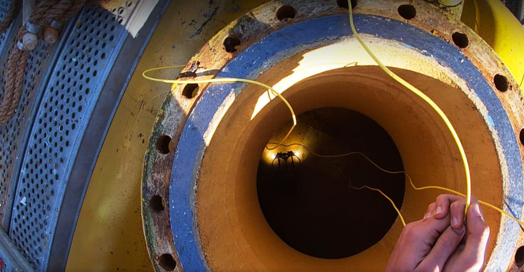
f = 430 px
I need the width of the manhole opening located at x=328, y=184.
Options: 0.57 m | 1.24 m
0.57 m
If I'm looking through this camera, how far away is the manhole opening located at x=328, y=184?
Options: 1.66 m | 0.91 m
1.66 m
